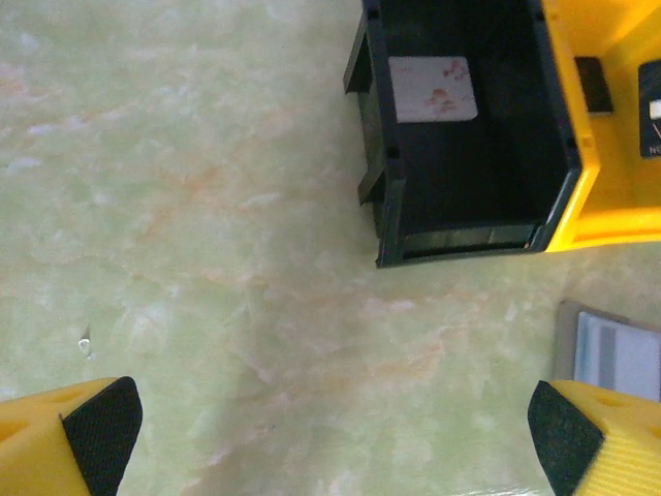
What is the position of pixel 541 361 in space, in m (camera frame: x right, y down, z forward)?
(0.153, 0.082, 0.292)

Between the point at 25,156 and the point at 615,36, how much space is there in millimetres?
459

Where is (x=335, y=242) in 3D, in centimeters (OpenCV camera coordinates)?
(0.3, -0.4, 29.0)

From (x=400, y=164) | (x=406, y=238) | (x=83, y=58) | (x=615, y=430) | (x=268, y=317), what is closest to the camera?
(x=615, y=430)

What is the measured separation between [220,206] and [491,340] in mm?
215

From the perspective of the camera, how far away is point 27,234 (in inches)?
10.34

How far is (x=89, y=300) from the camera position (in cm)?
25.9

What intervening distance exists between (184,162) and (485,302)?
0.786 feet

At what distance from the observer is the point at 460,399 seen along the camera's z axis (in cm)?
27.8

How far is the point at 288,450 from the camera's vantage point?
10.11 inches

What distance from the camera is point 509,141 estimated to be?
29.8 cm

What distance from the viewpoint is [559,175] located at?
0.249 metres

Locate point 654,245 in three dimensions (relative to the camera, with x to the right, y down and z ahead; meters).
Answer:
(0.262, -0.002, 0.326)

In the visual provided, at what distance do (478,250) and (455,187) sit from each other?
6.2cm

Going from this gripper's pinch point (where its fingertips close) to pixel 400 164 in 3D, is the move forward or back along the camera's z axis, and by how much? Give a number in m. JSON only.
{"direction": "forward", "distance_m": 0.128}

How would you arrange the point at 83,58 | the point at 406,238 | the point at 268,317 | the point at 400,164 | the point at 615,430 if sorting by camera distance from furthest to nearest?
the point at 83,58 > the point at 268,317 > the point at 406,238 > the point at 400,164 > the point at 615,430

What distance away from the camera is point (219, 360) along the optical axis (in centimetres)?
26.3

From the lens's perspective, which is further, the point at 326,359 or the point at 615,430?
the point at 326,359

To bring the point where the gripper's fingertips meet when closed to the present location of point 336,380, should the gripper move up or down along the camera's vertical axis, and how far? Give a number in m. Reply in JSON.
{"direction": "down", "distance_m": 0.059}

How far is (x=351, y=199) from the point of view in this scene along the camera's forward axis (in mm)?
298

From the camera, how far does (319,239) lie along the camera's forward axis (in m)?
0.289

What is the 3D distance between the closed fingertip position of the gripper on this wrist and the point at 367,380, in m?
0.189

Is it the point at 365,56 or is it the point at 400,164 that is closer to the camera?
the point at 400,164

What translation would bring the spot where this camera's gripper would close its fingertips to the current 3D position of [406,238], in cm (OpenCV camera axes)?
(4.6, -3.6, 15.7)

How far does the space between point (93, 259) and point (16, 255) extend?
0.047 metres

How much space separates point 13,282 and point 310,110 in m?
0.232

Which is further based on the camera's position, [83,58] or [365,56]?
[83,58]
